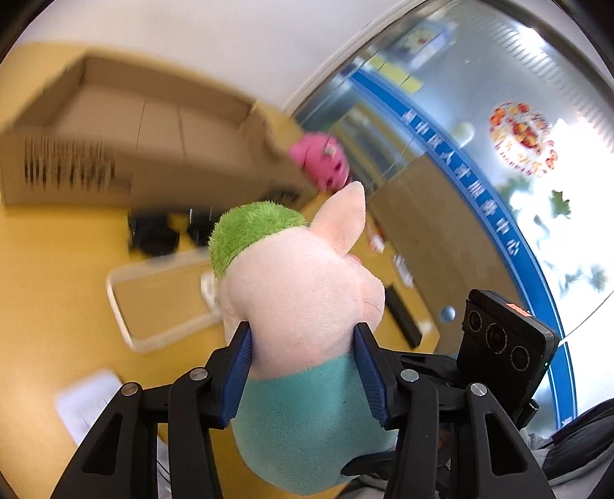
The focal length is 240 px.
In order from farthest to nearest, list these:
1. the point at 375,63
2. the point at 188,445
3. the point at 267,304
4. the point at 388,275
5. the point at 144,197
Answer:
the point at 375,63
the point at 388,275
the point at 144,197
the point at 267,304
the point at 188,445

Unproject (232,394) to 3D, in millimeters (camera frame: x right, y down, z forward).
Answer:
(-25, 49, 69)

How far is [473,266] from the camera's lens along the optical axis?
2.305ft

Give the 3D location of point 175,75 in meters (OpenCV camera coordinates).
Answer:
(-0.251, -0.345, 0.330)

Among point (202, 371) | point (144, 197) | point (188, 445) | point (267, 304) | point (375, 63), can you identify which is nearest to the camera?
point (188, 445)

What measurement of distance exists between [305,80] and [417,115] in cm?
54.4

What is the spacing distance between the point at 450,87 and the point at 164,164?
3.465 feet

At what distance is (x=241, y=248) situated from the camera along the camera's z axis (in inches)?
4.37

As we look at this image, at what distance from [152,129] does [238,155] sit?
0.19 metres

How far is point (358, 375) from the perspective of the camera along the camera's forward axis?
94 mm

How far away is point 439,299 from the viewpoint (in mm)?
780

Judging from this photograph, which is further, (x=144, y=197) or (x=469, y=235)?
(x=469, y=235)

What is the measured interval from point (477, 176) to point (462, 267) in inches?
12.94

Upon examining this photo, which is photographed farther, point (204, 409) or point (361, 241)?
point (361, 241)

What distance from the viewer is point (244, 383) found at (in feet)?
0.28

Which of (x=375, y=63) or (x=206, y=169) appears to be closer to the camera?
(x=206, y=169)

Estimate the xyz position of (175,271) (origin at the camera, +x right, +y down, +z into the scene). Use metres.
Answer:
(-0.136, 0.021, 0.225)

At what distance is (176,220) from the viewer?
0.26 m

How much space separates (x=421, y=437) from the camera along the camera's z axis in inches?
1.69

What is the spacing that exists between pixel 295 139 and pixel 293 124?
0.771 ft

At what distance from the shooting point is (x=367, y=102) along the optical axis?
936 millimetres

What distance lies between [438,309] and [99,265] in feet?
3.08

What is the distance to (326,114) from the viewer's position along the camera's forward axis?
1.07 metres
